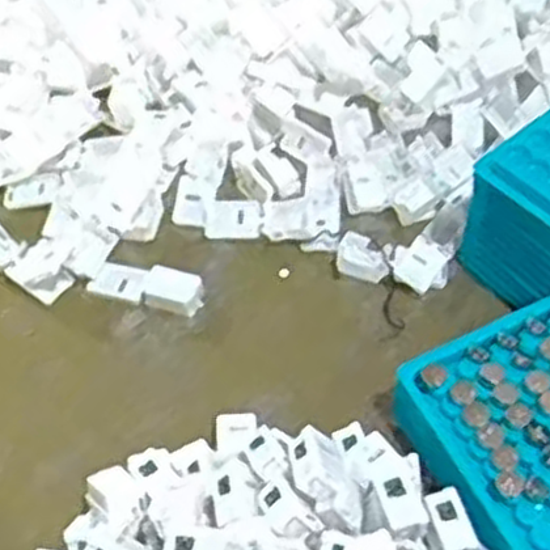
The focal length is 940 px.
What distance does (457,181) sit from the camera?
49.2 centimetres

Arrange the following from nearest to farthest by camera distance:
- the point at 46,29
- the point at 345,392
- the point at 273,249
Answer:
the point at 345,392 < the point at 273,249 < the point at 46,29

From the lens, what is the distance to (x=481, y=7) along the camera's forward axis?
541mm

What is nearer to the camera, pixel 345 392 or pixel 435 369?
pixel 435 369

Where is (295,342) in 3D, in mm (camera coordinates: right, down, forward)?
(10, 33, 456)

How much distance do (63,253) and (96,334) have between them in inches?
1.80

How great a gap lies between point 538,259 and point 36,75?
292 millimetres

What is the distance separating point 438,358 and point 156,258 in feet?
0.520

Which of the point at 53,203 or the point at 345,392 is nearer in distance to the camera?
the point at 345,392

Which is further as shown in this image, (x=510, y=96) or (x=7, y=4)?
(x=7, y=4)

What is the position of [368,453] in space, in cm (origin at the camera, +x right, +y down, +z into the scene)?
(3.9, 7.4, 38.4)

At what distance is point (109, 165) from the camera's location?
50.5cm

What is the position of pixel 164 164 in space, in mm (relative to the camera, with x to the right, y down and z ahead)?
(-56, -56, 515)

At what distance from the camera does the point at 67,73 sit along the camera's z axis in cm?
54.4

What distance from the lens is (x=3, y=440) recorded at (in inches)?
16.74

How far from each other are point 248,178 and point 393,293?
3.93 inches

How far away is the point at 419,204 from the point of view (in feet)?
1.620

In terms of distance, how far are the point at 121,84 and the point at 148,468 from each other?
0.248 m

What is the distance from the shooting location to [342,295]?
47.1 centimetres

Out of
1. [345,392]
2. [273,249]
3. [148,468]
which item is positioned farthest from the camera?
[273,249]

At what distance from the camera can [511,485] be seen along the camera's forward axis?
36.6 cm

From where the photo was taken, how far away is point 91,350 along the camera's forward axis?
1.493 ft

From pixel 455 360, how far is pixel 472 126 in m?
0.161
